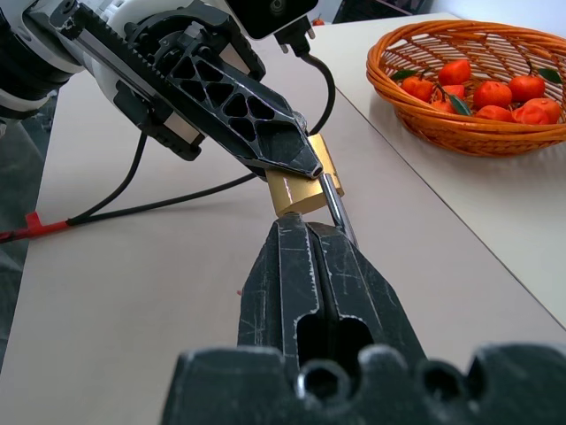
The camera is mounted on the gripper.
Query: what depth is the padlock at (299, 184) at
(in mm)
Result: That's 115 millimeters.
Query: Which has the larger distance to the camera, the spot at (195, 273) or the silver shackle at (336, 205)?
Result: The more distant is the spot at (195, 273).
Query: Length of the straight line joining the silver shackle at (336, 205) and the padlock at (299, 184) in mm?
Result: Approximately 14 millimeters.
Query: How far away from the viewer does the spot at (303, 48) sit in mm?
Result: About 193 millimeters.
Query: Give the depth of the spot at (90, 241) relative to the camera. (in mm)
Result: That's 303 millimeters.
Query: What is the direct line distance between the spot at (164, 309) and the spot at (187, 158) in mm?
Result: They're about 147 millimeters apart.
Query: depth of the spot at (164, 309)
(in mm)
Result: Looks like 263 millimeters.
